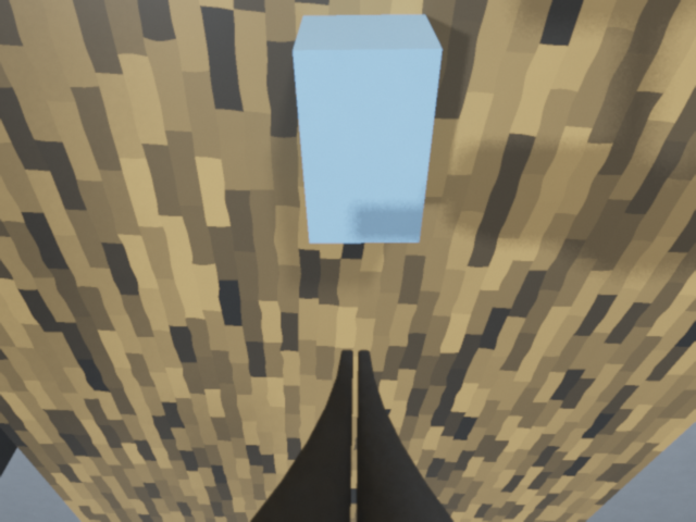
1. Need depth of the block at (365, 124) from the camera. Measure in inches. No need to be exact. Tell me briefly.
Approximately 7 in.
2. Need depth of the spot at (390, 195) from the camera. Measure in inches. No need to be exact. Tell me briefly.
Approximately 8 in.
3. Need depth of the spot at (633, 419) from the camera. Measure in inches. No need to be exact. Tell me briefly.
Approximately 16 in.
4. Need depth of the spot at (291, 72) from the camera. Measure in inches. No need to be exact. Tell me briefly.
Approximately 8 in.
